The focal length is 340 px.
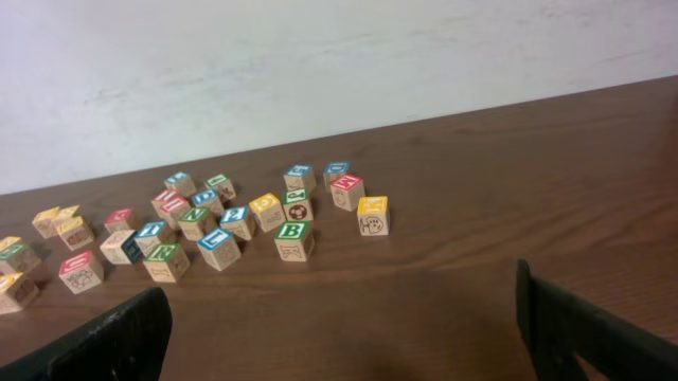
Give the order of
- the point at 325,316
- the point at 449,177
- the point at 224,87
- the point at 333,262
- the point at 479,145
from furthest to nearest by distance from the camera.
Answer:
the point at 224,87
the point at 479,145
the point at 449,177
the point at 333,262
the point at 325,316

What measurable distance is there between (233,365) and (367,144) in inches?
15.34

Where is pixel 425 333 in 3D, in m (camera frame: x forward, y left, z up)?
(0.264, -0.069, -0.112)

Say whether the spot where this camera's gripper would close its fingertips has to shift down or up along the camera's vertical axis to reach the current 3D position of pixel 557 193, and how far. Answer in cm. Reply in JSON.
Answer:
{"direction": "up", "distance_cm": 3.0}

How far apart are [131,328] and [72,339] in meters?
0.01

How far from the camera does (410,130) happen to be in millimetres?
582

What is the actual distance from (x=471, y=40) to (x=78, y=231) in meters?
0.64

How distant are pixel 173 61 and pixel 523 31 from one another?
56.3cm

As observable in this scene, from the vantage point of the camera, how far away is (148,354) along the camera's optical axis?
83mm

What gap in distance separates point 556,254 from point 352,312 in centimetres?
18.9

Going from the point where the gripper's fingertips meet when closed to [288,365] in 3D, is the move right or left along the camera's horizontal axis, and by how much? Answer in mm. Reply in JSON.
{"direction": "left", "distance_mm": 36}

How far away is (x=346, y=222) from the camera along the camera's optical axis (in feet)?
1.31

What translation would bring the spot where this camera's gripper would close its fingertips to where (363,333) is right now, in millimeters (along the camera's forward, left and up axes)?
(179, -23, -81)

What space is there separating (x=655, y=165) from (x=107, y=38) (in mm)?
768

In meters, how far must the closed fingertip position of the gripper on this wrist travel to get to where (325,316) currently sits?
0.21

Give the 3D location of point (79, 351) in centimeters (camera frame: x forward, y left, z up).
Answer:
(6.4, 4.8, -3.1)

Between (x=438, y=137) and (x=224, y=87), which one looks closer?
(x=438, y=137)

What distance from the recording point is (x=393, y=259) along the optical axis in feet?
1.11

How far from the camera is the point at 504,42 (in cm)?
54.5

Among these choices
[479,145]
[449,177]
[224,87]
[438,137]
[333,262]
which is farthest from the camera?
[224,87]

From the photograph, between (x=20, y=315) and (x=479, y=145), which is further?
(x=479, y=145)

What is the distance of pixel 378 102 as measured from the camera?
59.4 cm

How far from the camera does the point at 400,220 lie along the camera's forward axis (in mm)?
386

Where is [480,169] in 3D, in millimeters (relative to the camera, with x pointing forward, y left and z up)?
(442, -186, 24)

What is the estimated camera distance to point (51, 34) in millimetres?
537

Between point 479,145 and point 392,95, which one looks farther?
point 392,95

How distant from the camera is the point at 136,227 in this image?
46.1 cm
